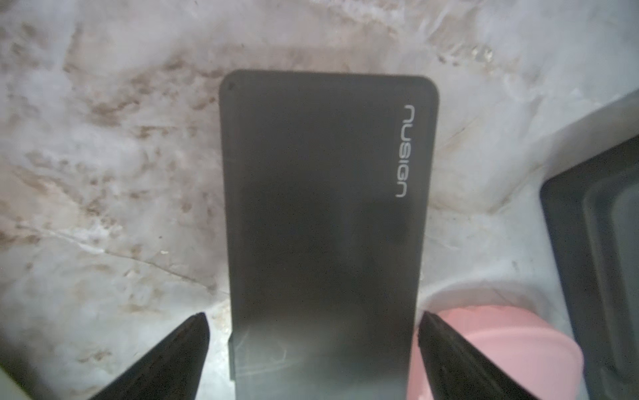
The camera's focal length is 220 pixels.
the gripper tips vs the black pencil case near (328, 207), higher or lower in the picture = lower
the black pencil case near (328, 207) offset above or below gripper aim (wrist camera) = 5.2 centimetres up
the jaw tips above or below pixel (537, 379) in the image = above
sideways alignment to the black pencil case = 0.4 centimetres right
